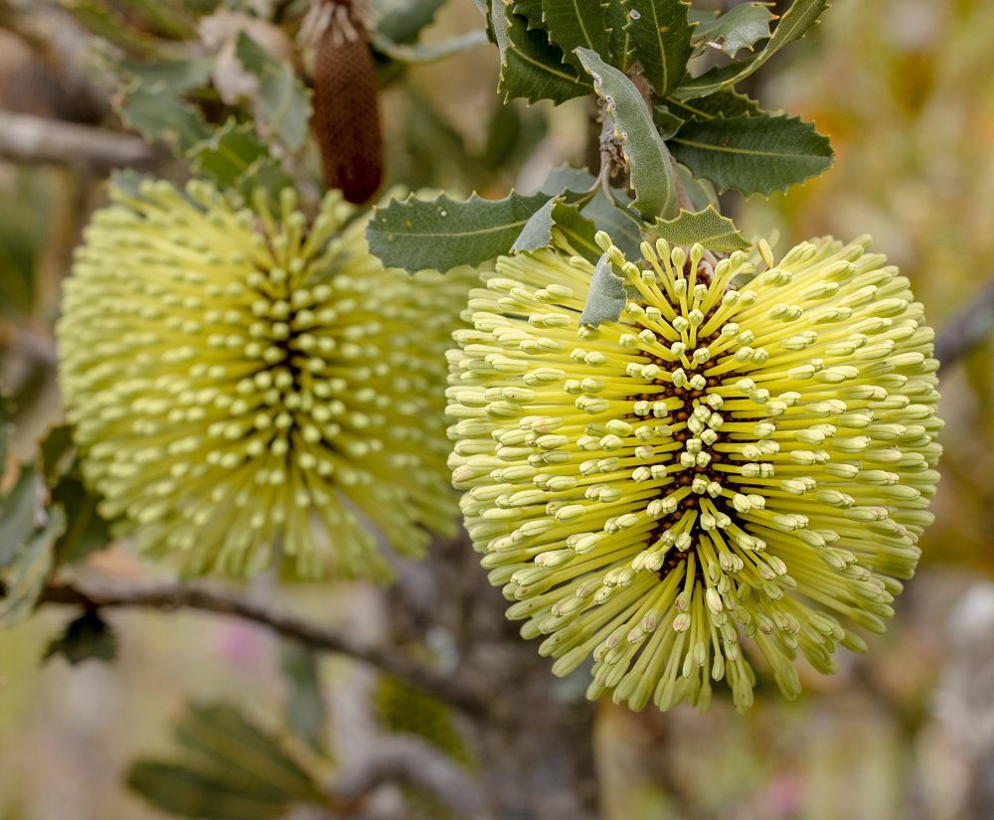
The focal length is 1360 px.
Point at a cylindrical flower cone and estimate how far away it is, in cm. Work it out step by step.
Position in the image: (695, 461)
Edges: (456, 477), (937, 445)
Span in pixels = √((937 - 456)² + (477 - 445)²) = 482 px
Physical span ≈ 9.4 cm
Distance from the camera = focal length · physical span / span in pixels = 1360 · 9.4 / 482 = 26.5 cm
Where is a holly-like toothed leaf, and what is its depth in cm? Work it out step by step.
Position in the image: (447, 231)
Edges: (370, 241), (547, 201)
Span in pixels = √((547 - 370)² + (241 - 201)²) = 181 px
Physical span ≈ 3.8 cm
Distance from the camera = focal length · physical span / span in pixels = 1360 · 3.8 / 181 = 28.6 cm
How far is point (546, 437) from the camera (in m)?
0.255
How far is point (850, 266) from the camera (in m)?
0.264
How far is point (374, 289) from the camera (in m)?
0.329
